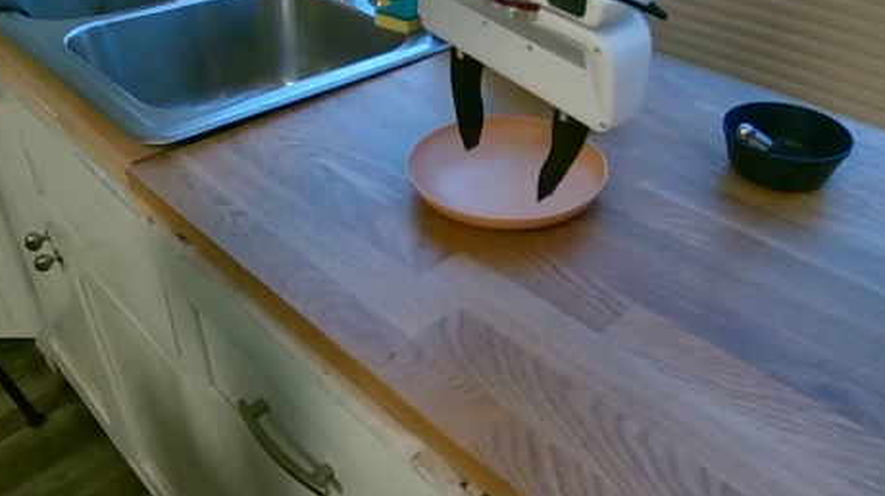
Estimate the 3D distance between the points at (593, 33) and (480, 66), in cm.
14.4
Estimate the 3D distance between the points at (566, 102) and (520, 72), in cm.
4.4
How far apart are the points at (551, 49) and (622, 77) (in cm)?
6.0
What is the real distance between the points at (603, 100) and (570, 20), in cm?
5.8
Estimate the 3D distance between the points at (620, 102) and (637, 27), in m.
0.049
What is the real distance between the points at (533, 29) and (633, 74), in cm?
8.0
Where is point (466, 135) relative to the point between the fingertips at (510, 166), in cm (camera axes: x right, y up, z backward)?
-3.7, 2.6, -1.0
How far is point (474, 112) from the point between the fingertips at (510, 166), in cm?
5.4
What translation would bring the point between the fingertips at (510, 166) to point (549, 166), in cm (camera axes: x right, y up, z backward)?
2.6, -0.1, 5.2
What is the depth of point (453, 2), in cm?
57.2
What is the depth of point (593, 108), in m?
0.510
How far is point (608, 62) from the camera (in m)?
0.477
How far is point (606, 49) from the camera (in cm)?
47.2
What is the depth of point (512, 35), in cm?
53.9
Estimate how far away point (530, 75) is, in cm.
54.2
